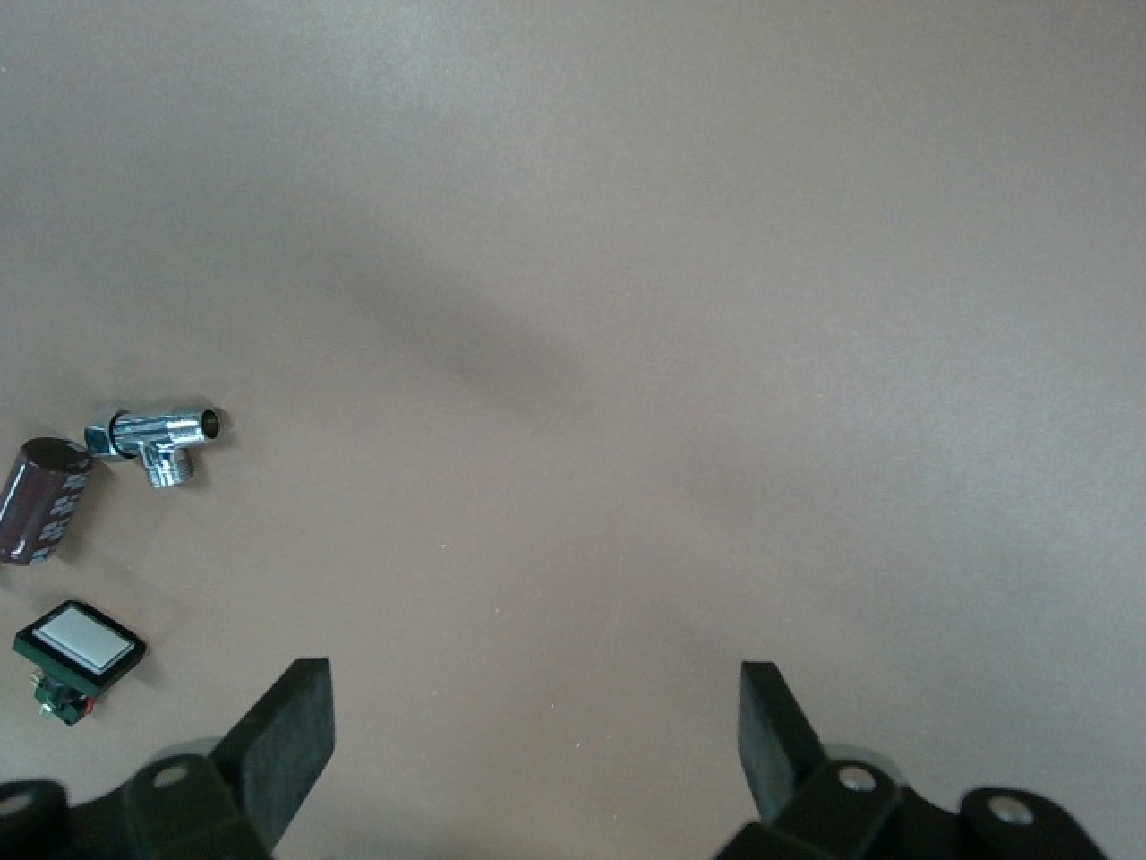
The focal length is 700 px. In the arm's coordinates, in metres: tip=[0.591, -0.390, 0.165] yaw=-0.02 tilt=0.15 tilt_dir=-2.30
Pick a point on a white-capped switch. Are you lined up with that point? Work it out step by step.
White-capped switch: at (77, 647)
Going straight down, the gripper lands at: (591, 497)
Gap right in the picture ≈ -0.264 m
Gap up in the picture ≈ -0.078 m
Picture right, in the arm's axes = (cos(yaw), sin(yaw)) = (cos(-0.02), sin(-0.02)) = (1.000, -0.020)
Picture up, in the arm's axes = (-sin(yaw), cos(yaw)) = (0.020, 1.000)
Move = gap right · picture right + gap up · picture up = -0.264 · (1.000, -0.020) + (-0.078) · (0.020, 1.000) = (-0.266, -0.073) m
New position = tip + move = (0.591, -0.390) + (-0.266, -0.073) = (0.325, -0.463) m
Distance to move = √((-0.266)² + (-0.073)²) = 0.276 m
Lined up (within 0.02 m)? 0.276 ≥ 0.02, so no
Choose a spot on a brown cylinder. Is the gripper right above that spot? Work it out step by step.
Brown cylinder: at (42, 504)
Going straight down, the gripper lands at: (591, 497)
Gap right in the picture ≈ -0.268 m
Gap up in the picture ≈ -0.001 m
Picture right, in the arm's axes = (cos(yaw), sin(yaw)) = (cos(-0.02), sin(-0.02)) = (1.000, -0.020)
Picture up, in the arm's axes = (-sin(yaw), cos(yaw)) = (0.020, 1.000)
Move = gap right · picture right + gap up · picture up = -0.268 · (1.000, -0.020) + (-0.001) · (0.020, 1.000) = (-0.268, 0.004) m
New position = tip + move = (0.591, -0.390) + (-0.268, 0.004) = (0.323, -0.386) m
Distance to move = √((-0.268)² + 0.004²) = 0.268 m
Lined up (within 0.02 m)? 0.268 ≥ 0.02, so no
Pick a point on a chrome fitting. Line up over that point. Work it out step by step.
Chrome fitting: at (156, 441)
Going straight down, the gripper lands at: (591, 497)
Gap right in the picture ≈ -0.205 m
Gap up in the picture ≈ 0.030 m
Picture right, in the arm's axes = (cos(yaw), sin(yaw)) = (cos(-0.02), sin(-0.02)) = (1.000, -0.020)
Picture up, in the arm's axes = (-sin(yaw), cos(yaw)) = (0.020, 1.000)
Move = gap right · picture right + gap up · picture up = -0.205 · (1.000, -0.020) + 0.030 · (0.020, 1.000) = (-0.204, 0.034) m
New position = tip + move = (0.591, -0.390) + (-0.204, 0.034) = (0.387, -0.356) m
Distance to move = √((-0.204)² + 0.034²) = 0.207 m
Already lined up (within 0.02 m)? 0.207 ≥ 0.02, so no
